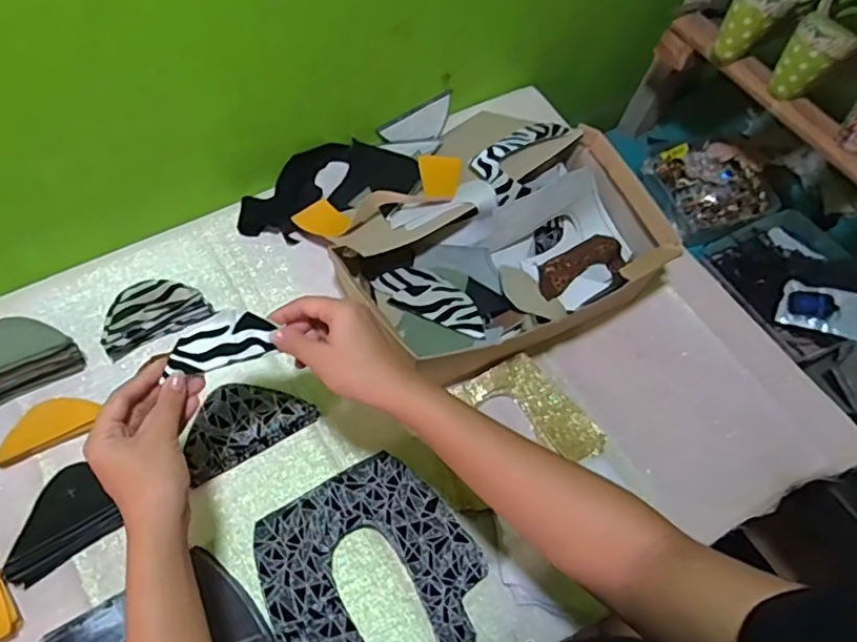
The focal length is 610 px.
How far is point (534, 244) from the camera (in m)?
0.632
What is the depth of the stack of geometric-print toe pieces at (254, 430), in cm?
62.7
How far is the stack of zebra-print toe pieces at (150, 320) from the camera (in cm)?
66.8
